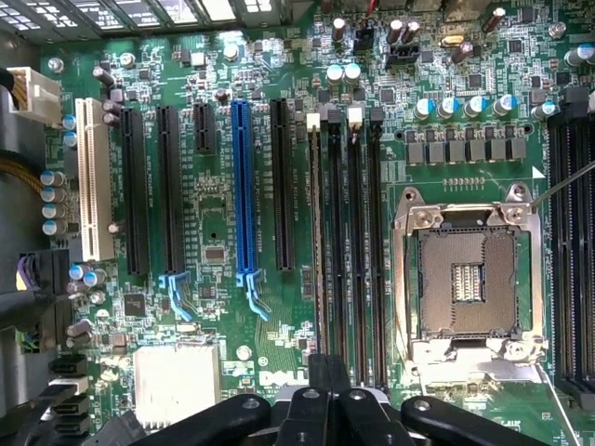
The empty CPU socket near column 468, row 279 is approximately 49 millimeters in width.
